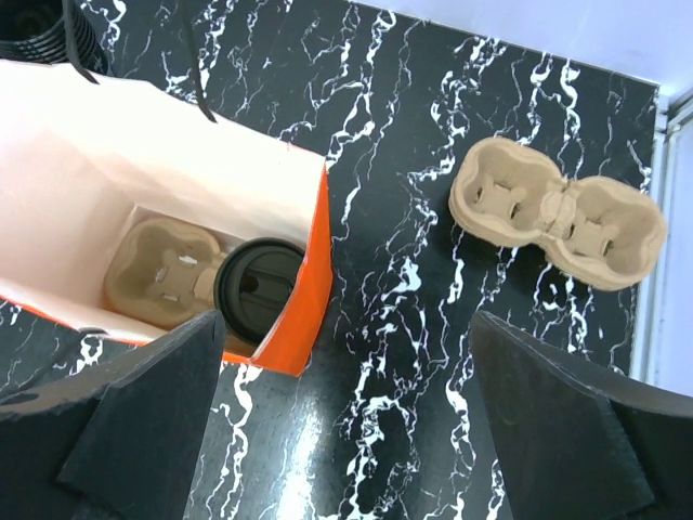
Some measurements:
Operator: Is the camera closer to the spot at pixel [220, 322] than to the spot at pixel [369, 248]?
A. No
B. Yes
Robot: B. Yes
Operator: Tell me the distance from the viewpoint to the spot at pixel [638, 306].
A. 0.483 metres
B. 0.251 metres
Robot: A. 0.483 metres
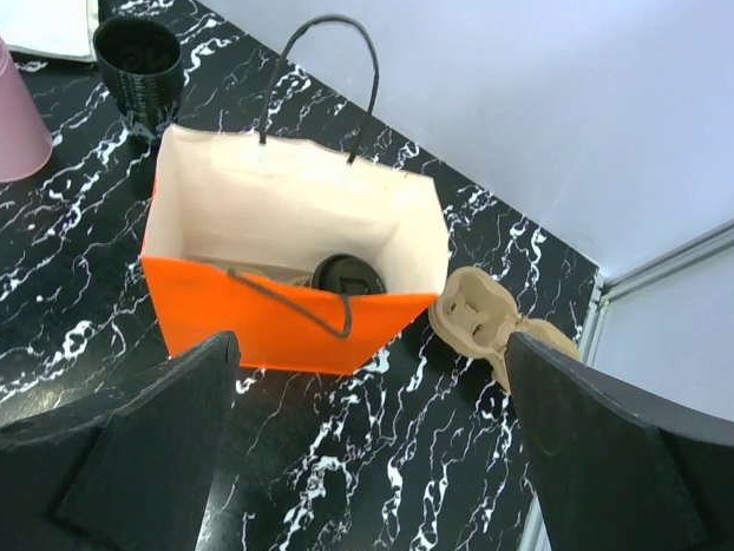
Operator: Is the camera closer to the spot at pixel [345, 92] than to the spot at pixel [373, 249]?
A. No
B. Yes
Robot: A. No
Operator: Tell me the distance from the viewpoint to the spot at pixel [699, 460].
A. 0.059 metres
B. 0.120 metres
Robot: A. 0.059 metres
